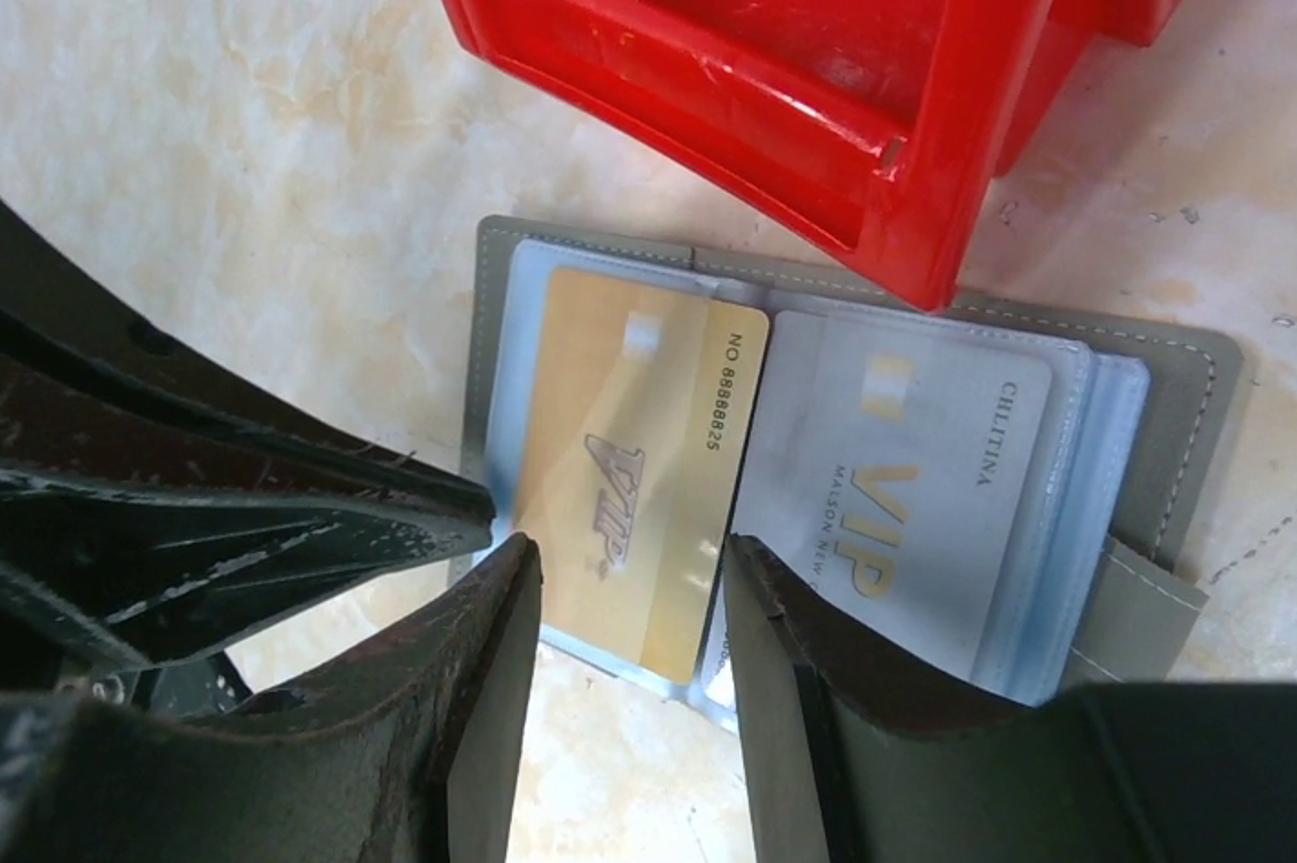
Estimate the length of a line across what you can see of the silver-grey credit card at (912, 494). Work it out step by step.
Physical span ≈ 5.1 cm
Opposite edges: (749, 451), (1014, 521)
Span in the image = √((1014 − 749)² + (521 − 451)²) = 274 px
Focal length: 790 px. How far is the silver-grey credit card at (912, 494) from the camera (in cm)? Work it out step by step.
Depth = focal length × physical span / span in the image = 790 × 5.1 / 274 = 14.7 cm
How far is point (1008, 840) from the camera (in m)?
0.04
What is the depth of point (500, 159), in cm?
20.7
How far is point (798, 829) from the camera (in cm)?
8.1
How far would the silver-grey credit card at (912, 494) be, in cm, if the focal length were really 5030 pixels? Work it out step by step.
Depth = focal length × physical span / span in the image = 5030 × 5.1 / 274 = 93.6 cm
